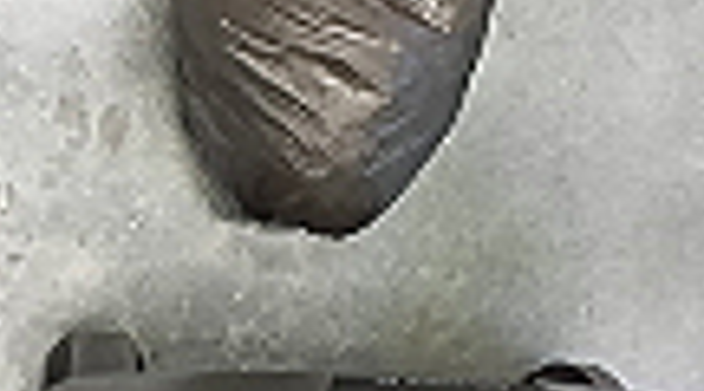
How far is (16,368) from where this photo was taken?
1.756ft

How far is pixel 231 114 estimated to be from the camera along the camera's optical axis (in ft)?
1.609

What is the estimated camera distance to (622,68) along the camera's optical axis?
92.4 centimetres

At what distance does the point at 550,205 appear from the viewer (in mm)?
848

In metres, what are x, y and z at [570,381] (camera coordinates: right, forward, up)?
(0.273, 0.730, -0.233)

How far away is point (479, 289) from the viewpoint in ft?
2.544

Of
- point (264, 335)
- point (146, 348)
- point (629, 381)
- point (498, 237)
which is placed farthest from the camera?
point (629, 381)

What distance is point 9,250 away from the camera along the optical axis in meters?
0.526

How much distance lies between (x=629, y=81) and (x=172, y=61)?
693 mm

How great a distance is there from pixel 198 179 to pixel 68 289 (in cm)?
16.1

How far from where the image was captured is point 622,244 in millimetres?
921

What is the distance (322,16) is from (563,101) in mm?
544

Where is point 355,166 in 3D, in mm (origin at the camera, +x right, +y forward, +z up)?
(3, 503, 24)

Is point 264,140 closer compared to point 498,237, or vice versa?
point 264,140

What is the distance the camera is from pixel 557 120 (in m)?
0.858

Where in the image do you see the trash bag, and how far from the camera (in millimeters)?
[329, 81], 459 millimeters

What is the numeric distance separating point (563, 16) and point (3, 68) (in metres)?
0.713

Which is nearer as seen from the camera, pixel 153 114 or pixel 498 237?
pixel 153 114
